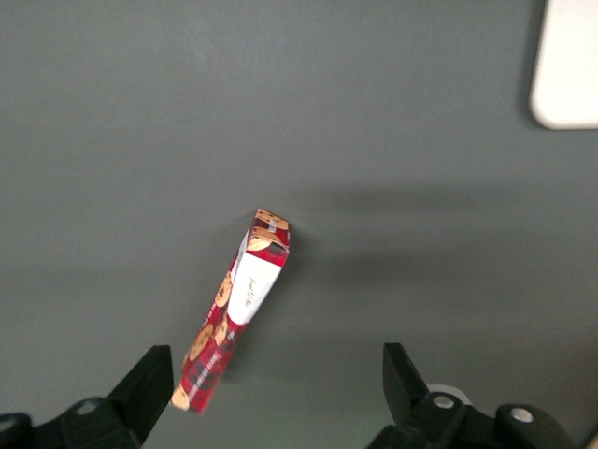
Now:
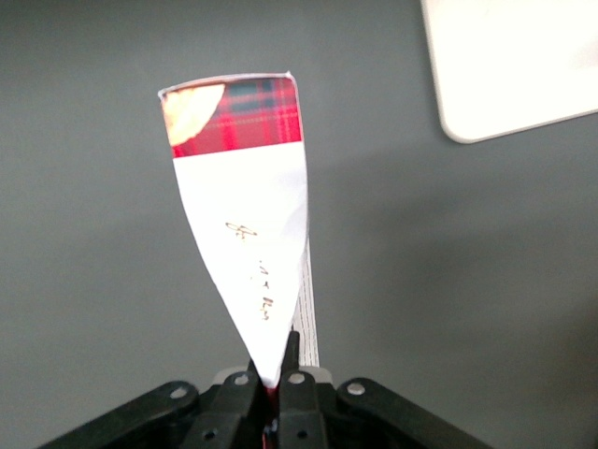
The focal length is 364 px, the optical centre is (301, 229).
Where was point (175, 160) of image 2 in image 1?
moved
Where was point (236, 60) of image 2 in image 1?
out of view
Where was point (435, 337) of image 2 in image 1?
[449, 330]
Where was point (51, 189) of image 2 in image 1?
[51, 70]
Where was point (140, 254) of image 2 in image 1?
[148, 175]
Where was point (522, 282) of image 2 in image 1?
[553, 292]
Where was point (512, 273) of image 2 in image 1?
[546, 281]
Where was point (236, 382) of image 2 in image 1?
on the gripper
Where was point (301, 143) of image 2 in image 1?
moved
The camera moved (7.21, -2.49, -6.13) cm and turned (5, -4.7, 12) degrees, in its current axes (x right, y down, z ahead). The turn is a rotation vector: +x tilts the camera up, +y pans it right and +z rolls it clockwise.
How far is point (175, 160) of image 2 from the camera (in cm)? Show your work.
Match in image 1: it moved, so can't triangulate
Estimated depth ≈ 11.3 cm
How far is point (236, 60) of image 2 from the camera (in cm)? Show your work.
Match in image 1: out of view, so can't triangulate
Estimated depth ≈ 42.8 cm
